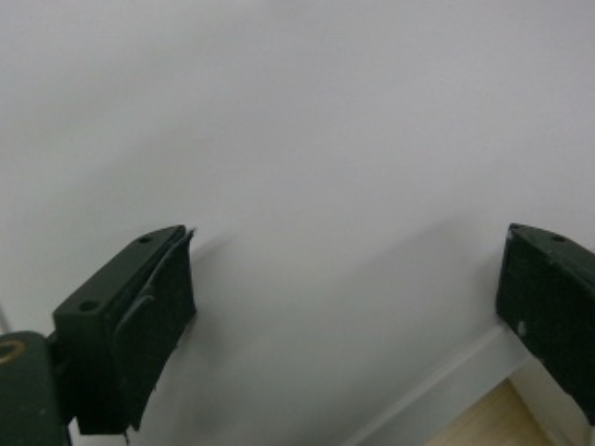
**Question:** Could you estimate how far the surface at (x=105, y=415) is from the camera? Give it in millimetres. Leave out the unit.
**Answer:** 68

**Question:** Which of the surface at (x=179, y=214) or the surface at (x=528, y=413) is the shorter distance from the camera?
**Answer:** surface at (x=179, y=214)

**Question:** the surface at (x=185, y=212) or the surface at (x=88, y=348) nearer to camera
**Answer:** surface at (x=88, y=348)

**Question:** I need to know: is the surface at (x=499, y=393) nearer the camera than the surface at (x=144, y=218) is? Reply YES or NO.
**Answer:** NO

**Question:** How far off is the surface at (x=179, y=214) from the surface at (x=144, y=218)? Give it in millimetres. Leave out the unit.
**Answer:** 11

